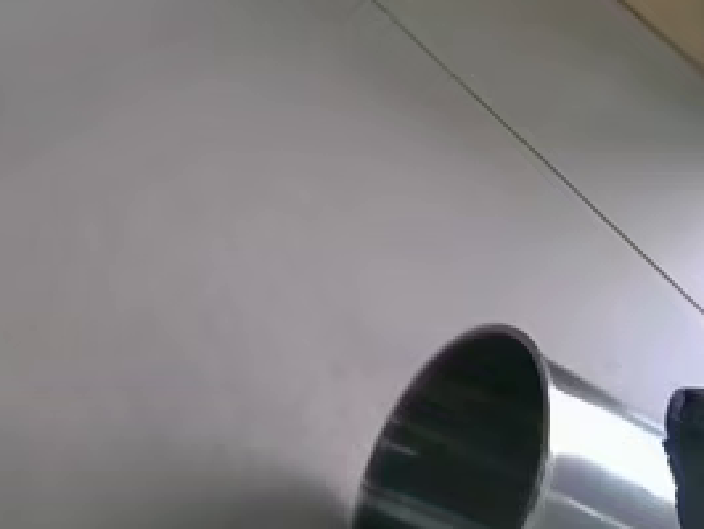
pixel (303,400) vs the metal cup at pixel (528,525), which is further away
pixel (303,400)
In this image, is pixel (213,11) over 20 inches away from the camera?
Nope
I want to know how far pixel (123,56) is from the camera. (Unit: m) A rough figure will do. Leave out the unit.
0.26
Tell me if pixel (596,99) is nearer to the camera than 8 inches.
Nope
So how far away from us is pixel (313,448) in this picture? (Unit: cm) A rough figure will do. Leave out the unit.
21
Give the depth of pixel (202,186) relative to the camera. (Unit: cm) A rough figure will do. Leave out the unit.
24
